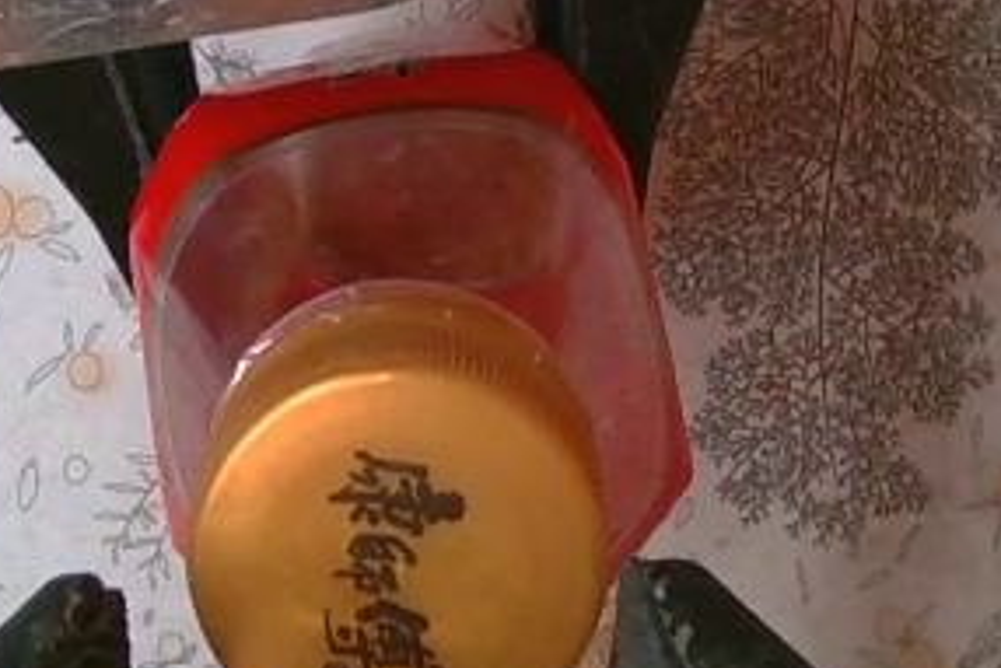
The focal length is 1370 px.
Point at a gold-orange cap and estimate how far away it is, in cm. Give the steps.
Location: (397, 529)
Edges: (194, 521), (603, 521)
Apparent size = 603 - 194 = 409 px
Physical size ≈ 2.8 cm
Depth = focal length · physical size / apparent size = 1370 · 2.8 / 409 = 9.4 cm
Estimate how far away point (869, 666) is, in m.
0.31
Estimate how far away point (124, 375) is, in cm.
31.0
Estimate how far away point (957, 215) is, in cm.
32.3
